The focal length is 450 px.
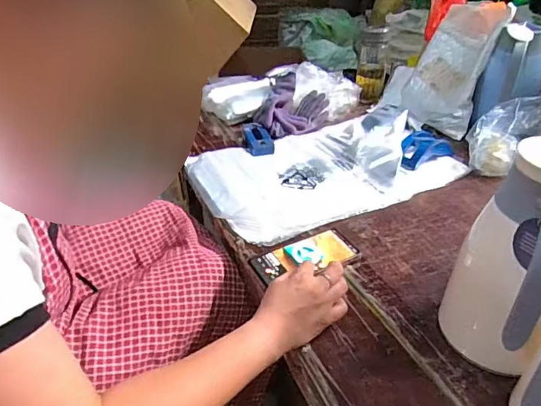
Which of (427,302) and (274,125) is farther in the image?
(274,125)

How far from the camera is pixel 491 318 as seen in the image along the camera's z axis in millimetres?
501

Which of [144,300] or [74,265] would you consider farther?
[74,265]

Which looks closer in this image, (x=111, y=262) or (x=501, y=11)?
(x=111, y=262)

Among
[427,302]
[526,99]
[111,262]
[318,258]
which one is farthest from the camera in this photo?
[526,99]

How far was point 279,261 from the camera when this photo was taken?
0.660 m

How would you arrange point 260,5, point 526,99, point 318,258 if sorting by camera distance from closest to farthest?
point 318,258
point 526,99
point 260,5

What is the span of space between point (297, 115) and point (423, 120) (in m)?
0.305

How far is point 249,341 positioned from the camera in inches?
20.03

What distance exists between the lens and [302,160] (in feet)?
3.019

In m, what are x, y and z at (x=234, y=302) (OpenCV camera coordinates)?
(-0.055, 0.153, 0.704)

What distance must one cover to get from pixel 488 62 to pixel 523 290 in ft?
2.536

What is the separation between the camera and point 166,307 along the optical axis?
2.058 feet

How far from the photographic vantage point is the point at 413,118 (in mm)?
1085

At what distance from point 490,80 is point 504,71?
0.038 meters

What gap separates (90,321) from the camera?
593mm

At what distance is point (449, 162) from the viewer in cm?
91.9

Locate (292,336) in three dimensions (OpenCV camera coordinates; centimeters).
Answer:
(2.6, 15.2, 51.7)

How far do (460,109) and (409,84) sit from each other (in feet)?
0.525

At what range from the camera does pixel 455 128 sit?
104.5 cm

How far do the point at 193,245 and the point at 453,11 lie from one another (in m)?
0.917

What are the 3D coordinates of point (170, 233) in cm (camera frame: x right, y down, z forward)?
(-17.1, 5.3, 78.5)

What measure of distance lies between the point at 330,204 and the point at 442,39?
639mm
